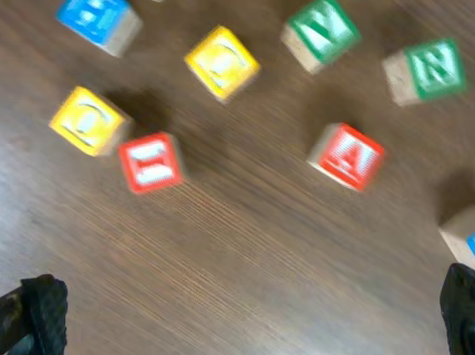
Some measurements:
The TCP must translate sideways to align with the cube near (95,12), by 8.5 cm left.
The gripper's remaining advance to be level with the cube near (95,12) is 15.4 cm.
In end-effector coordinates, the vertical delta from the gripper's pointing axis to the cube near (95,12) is 6.1 cm up.
